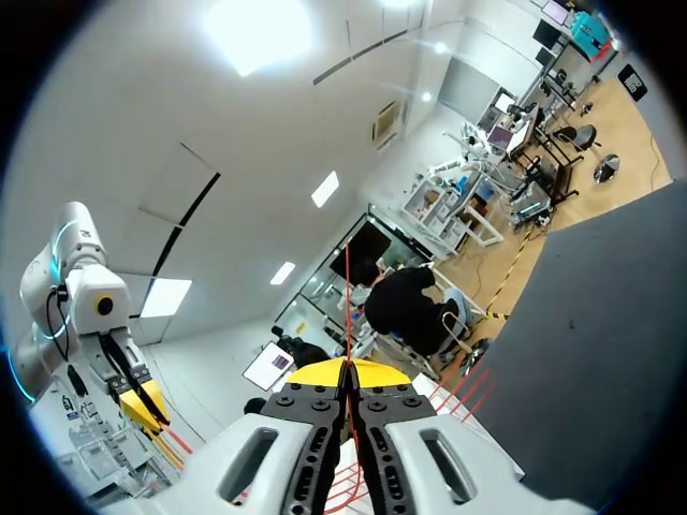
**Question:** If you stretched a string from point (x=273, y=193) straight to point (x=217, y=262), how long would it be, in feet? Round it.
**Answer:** 4 feet.

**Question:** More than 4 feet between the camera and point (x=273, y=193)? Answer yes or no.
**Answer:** Yes.

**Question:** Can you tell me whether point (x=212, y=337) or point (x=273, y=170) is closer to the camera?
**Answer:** Point (x=273, y=170).

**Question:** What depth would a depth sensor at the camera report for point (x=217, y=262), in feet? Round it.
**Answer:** 8 feet.

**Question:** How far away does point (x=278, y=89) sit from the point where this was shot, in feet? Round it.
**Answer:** 5 feet.

